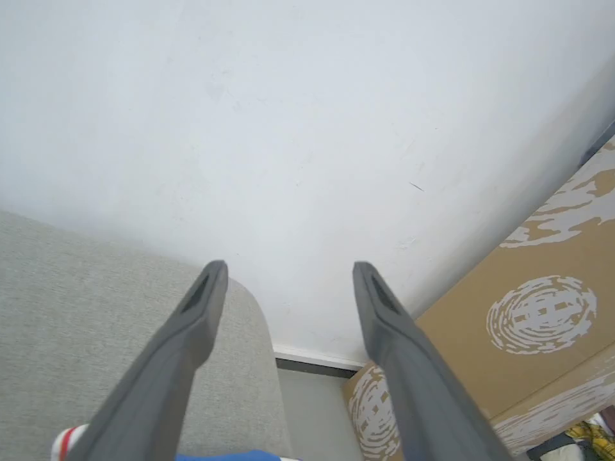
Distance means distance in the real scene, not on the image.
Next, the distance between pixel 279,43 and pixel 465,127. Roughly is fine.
30 cm
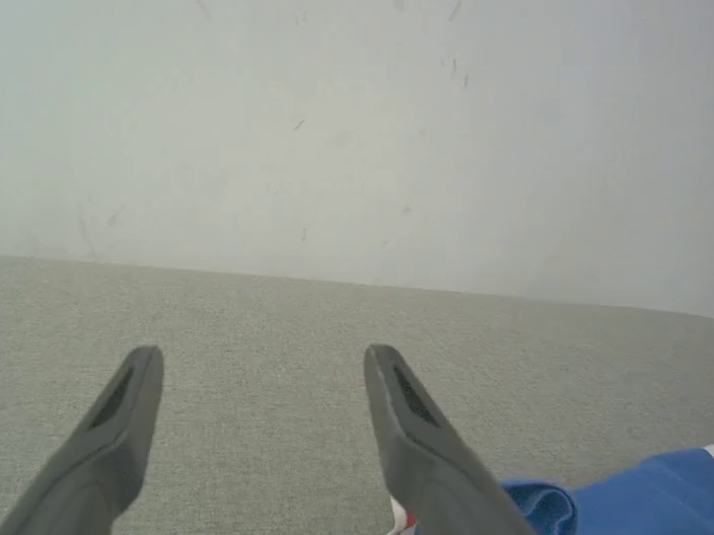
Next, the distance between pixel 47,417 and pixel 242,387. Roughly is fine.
11 cm
